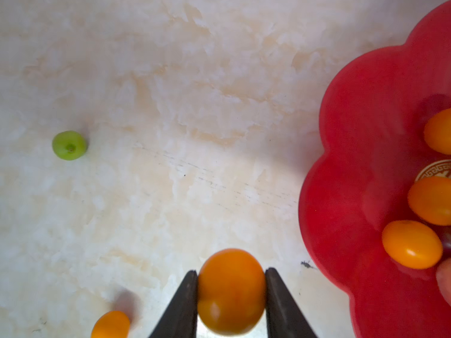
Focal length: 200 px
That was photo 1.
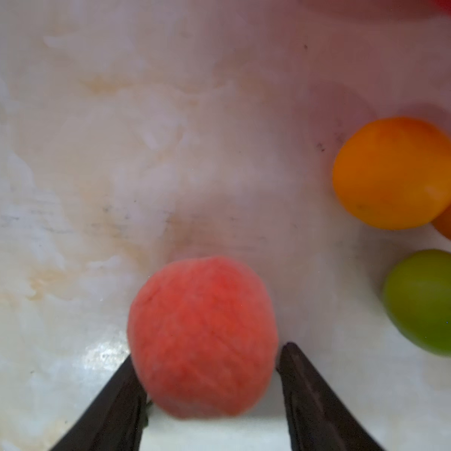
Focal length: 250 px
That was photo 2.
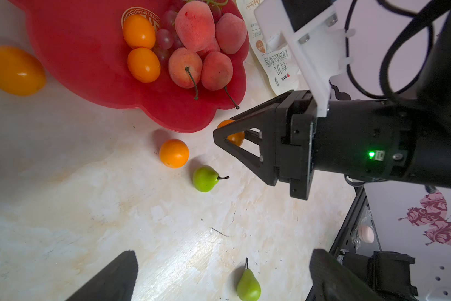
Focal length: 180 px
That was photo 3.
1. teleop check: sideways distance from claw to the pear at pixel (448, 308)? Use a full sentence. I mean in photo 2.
With respect to the gripper tips, the lateral displacement of the pear at pixel (448, 308) is 2.7 in right.
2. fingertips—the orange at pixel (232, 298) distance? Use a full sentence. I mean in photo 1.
From the end effector fingertips to the orange at pixel (232, 298) it is 0.6 in.
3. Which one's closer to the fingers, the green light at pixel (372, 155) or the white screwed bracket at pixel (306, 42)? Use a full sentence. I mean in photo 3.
Of the green light at pixel (372, 155) and the white screwed bracket at pixel (306, 42), the one the claw is nearest to is the green light.
